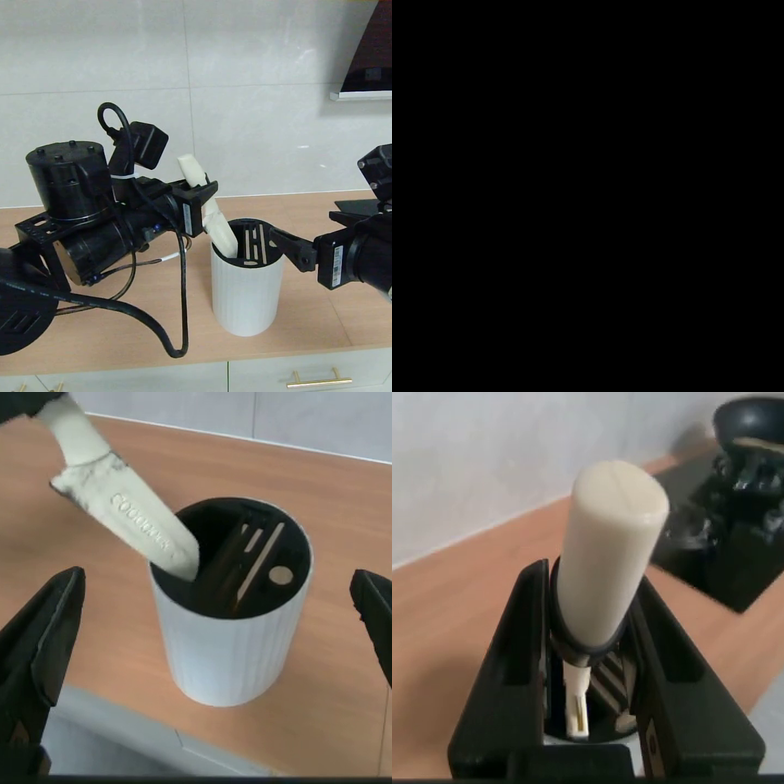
The depth of pixel (724, 625) is 66 cm.
Relative to the camera, the pan near (773, 426) sits at a depth of 109 cm.
Looking through the camera, pixel (399, 605) is about 58 cm away.
Of the two, pixel (768, 435) and pixel (734, 662), the farther is pixel (768, 435).
The picture puts pixel (423, 439) at a depth of 59 cm.
